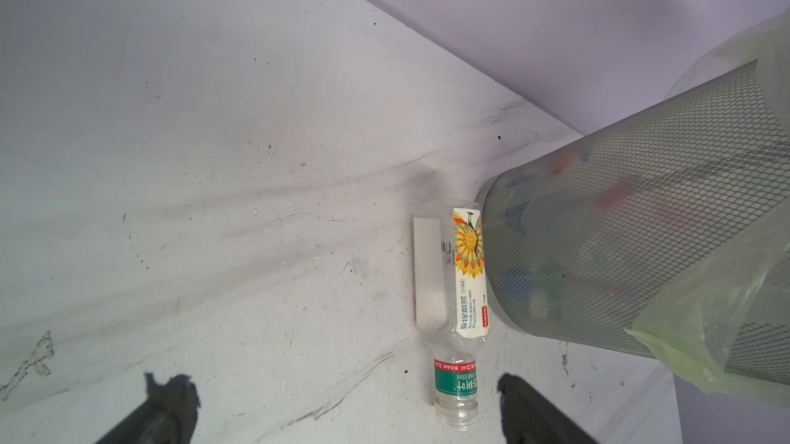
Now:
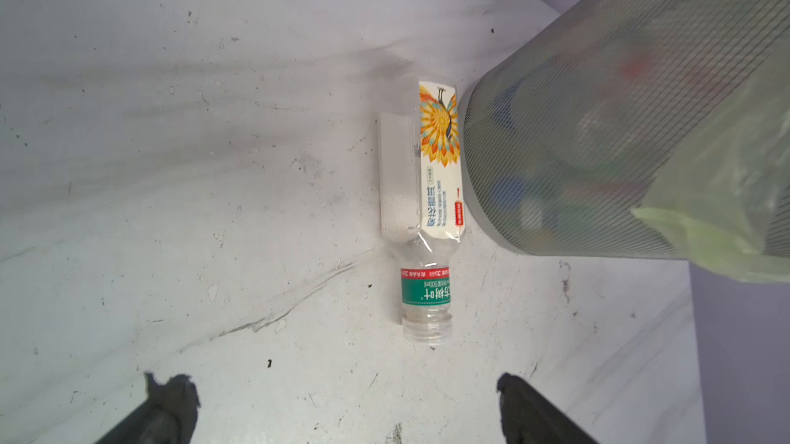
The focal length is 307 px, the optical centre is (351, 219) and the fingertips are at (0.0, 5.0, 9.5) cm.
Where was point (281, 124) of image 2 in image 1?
[337, 233]
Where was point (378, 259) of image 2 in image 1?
[413, 347]
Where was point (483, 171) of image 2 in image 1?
[498, 265]
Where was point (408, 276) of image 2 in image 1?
[442, 368]
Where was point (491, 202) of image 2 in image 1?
[503, 292]
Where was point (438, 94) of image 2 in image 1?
[468, 217]
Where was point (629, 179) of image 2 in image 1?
[618, 282]
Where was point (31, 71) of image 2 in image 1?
[152, 205]
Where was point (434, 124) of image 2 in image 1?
[465, 243]
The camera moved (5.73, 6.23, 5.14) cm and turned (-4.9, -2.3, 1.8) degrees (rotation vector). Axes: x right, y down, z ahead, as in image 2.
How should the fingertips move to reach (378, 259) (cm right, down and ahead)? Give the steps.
In image 1: (413, 347)
Lens distortion: small, but non-square pixels can throw off triangulation
Depth ≈ 28.0 cm
Right of the camera ≈ 2.5 cm
Down from the camera ≈ 3.5 cm
Offset = (right, down, depth) − fingertips = (2.5, 3.5, 28.0) − (0.0, 5.0, 9.5) = (2.5, -1.5, 18.5) cm
Is that point where the fingertips would close? no
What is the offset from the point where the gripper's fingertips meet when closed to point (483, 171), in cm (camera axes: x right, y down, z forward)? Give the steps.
In image 1: (498, 265)
Lens distortion: small, but non-square pixels can throw off triangulation
Depth ≈ 30.3 cm
Right of the camera ≈ 13.1 cm
Down from the camera ≈ -4.5 cm
Offset = (right, down, depth) − fingertips = (13.1, -4.5, 30.3) − (0.0, 5.0, 9.5) = (13.1, -9.5, 20.8) cm
Is that point where the fingertips would close? no
